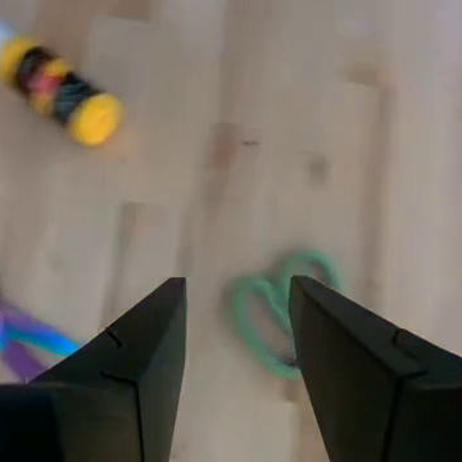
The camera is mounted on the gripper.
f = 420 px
- If the camera were centred on the purple scissors at (9,327) and should pan to centre the green-handled scissors at (308,261), which pan direction would be an error, right or left?
- Left.
- Using pixel coordinates with the origin at the top-left corner, does the purple scissors at (9,327) have a larger x value than the green-handled scissors at (308,261)?
- No.
